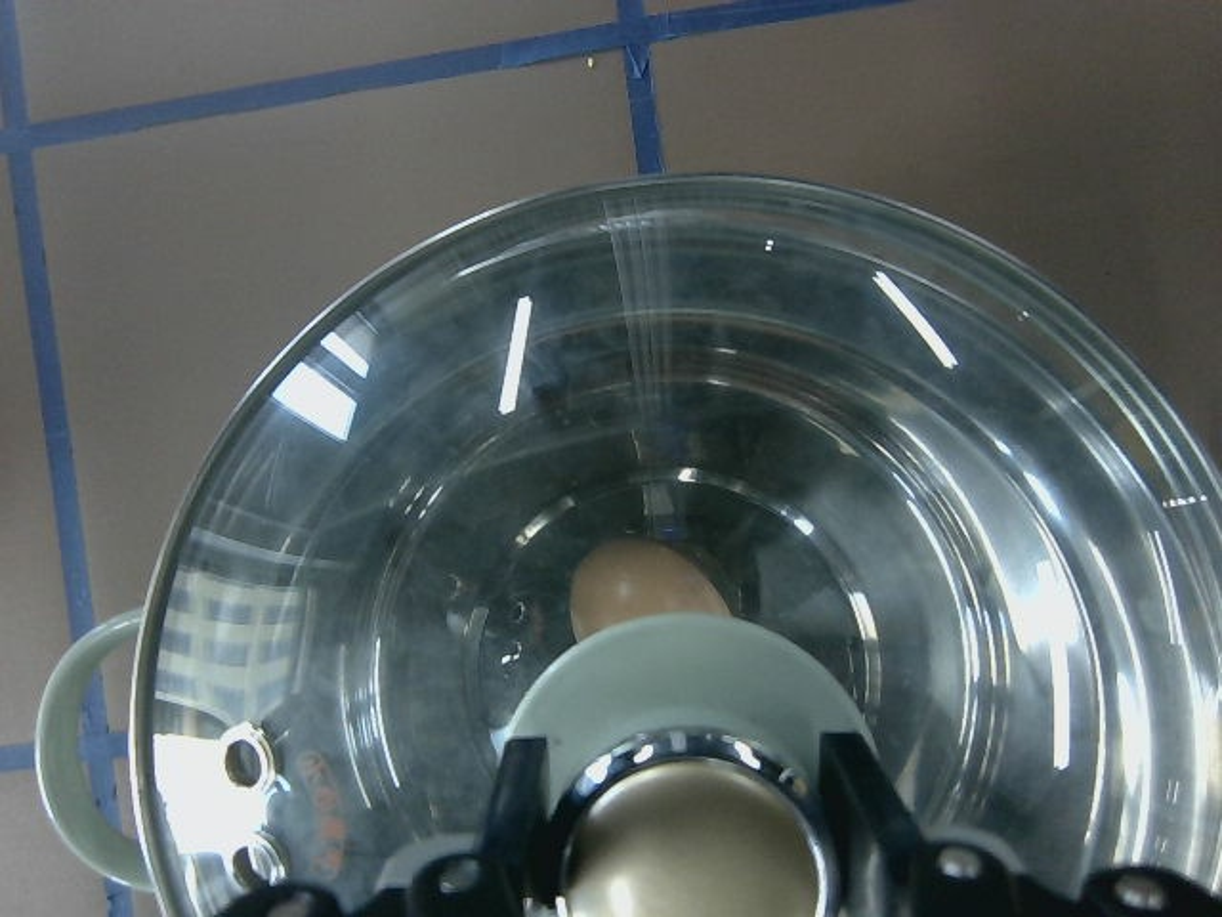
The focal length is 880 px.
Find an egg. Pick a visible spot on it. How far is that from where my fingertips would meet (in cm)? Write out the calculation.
Where the fingertips would meet: pixel (682, 784), depth ≈ 16.0 cm
Egg: pixel (634, 577), depth ≈ 25.4 cm
Forward = object depth - fingertip depth = 25.4 - 16.0 = 9.4 cm
Right of the fingertips ≈ -0.7 cm
Down from the fingertips ≈ -2.4 cm
Total distance = sqrt(forward^2 + right^2 + down^2) = sqrt(9.4^2 + (-0.7)^2 + (-2.4)^2) = 9.7 cm
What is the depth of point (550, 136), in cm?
33.2
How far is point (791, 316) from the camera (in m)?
0.229
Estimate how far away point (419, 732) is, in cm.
26.2
